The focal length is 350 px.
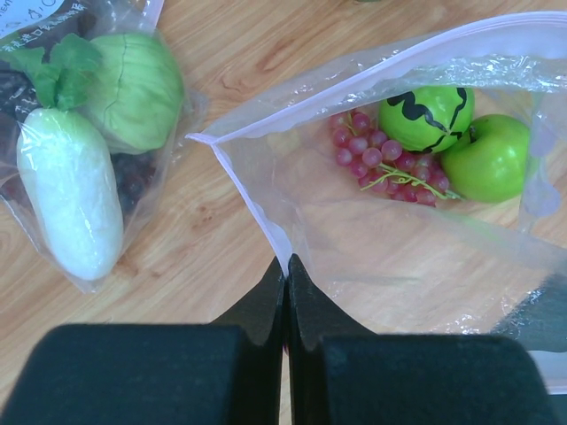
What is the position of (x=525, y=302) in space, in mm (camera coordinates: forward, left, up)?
(352, -243, -90)

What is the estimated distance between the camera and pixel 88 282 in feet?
0.879

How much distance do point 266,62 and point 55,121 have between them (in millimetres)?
212

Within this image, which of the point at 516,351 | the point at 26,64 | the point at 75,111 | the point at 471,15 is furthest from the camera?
the point at 471,15

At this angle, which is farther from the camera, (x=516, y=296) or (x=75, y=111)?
(x=516, y=296)

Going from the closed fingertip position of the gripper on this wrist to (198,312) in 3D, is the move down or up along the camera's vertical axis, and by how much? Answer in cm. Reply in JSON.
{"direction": "down", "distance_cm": 7.4}

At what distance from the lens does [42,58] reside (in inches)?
8.62

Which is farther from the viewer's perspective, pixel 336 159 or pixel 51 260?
pixel 336 159

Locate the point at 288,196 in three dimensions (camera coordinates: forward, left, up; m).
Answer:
(0.344, 0.001, 0.019)

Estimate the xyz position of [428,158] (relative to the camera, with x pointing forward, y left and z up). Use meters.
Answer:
(0.325, -0.131, 0.053)

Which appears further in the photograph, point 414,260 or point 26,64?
point 414,260

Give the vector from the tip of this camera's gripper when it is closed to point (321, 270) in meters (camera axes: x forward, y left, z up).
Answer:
(0.196, -0.033, -0.035)

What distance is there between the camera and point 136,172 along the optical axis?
0.301 m

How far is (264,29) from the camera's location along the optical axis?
0.361 meters

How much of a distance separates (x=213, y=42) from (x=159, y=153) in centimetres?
13.9

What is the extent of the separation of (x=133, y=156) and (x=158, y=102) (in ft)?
0.192

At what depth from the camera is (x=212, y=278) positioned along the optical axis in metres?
0.337

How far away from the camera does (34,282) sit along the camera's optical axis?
32.7 centimetres

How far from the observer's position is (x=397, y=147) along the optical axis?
310mm

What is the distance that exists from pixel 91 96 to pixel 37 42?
41 millimetres

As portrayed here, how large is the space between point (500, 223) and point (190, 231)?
320mm

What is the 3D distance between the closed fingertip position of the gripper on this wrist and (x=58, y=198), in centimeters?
17.6

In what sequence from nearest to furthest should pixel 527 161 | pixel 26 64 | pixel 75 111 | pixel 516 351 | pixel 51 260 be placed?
pixel 516 351 → pixel 26 64 → pixel 75 111 → pixel 51 260 → pixel 527 161

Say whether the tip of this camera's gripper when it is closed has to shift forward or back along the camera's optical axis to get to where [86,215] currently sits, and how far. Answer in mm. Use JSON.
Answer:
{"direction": "forward", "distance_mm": 92}

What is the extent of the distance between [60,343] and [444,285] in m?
0.372

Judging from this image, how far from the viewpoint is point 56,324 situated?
324 mm

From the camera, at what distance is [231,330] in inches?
1.30
